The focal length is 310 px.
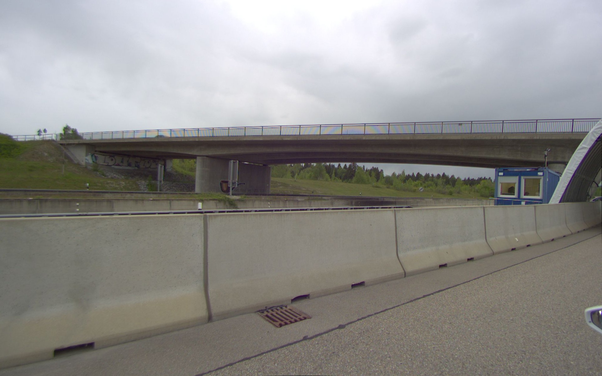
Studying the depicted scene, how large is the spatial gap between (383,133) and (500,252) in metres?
25.4

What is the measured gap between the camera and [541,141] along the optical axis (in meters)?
27.6

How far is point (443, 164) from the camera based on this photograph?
136ft

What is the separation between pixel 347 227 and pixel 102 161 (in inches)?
2402

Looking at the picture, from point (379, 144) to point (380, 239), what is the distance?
2999cm

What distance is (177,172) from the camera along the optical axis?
62848mm

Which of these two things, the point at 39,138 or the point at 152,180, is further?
the point at 39,138

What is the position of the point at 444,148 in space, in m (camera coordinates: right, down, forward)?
(14.43, -4.13, 31.46)

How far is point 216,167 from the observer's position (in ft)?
147

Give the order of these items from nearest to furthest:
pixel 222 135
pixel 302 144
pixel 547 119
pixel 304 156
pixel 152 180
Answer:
pixel 547 119 < pixel 302 144 < pixel 222 135 < pixel 304 156 < pixel 152 180

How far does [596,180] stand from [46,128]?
7364 centimetres

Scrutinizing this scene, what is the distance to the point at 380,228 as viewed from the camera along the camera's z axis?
17.7 feet

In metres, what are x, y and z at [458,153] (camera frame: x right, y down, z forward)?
(15.60, -3.58, 30.98)

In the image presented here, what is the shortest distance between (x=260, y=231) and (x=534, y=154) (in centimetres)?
3320

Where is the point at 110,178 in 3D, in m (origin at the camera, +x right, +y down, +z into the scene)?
(-28.66, -1.66, 45.79)

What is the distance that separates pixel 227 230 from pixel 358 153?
3746 centimetres

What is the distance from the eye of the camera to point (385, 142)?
33336 mm

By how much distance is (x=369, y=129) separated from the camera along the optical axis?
107ft

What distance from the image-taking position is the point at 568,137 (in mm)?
26072

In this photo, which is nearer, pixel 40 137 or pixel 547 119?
pixel 547 119

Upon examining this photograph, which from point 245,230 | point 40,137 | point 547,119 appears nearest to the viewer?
point 245,230

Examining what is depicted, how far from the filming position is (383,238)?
17.8 feet

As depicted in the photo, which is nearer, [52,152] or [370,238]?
[370,238]
